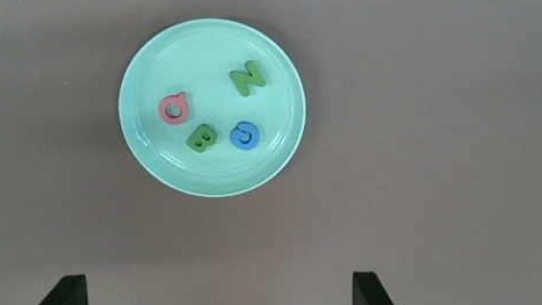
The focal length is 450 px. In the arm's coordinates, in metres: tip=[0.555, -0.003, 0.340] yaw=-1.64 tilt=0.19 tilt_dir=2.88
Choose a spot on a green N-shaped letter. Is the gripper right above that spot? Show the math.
Green N-shaped letter: pixel (253, 78)
Spot straight below the gripper: (247, 81)
Gap right in the image ≈ 0.007 m
Gap up in the image ≈ 0.003 m
Image right, in the arm's axes = (cos(yaw), sin(yaw)) = (cos(-1.64), sin(-1.64)) = (-0.069, -0.998)
Image up, in the arm's axes = (-sin(yaw), cos(yaw)) = (0.998, -0.069)
Move = gap right × image right + gap up × image up = 0.007 × (-0.069, -0.998) + 0.003 × (0.998, -0.069) = (0.003, -0.007) m
Target = tip + move = (0.555, -0.003) + (0.003, -0.007) = (0.558, -0.010) m
Distance to move = √(0.003² + (-0.007)²) = 0.008 m
Lined up (within 0.02 m)? 0.008 < 0.02, so yes
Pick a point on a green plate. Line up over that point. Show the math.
Green plate: pixel (192, 57)
Spot straight below the gripper: (247, 81)
Gap right in the image ≈ -0.059 m
Gap up in the image ≈ 0.025 m
Image right, in the arm's axes = (cos(yaw), sin(yaw)) = (cos(-1.64), sin(-1.64)) = (-0.069, -0.998)
Image up, in the arm's axes = (-sin(yaw), cos(yaw)) = (0.998, -0.069)
Move = gap right × image right + gap up × image up = -0.059 × (-0.069, -0.998) + 0.025 × (0.998, -0.069) = (0.029, 0.057) m
Target = tip + move = (0.555, -0.003) + (0.029, 0.057) = (0.584, 0.054) m
Distance to move = √(0.029² + 0.057²) = 0.064 m
Lined up already (within 0.02 m)? 0.064 ≥ 0.02, so no
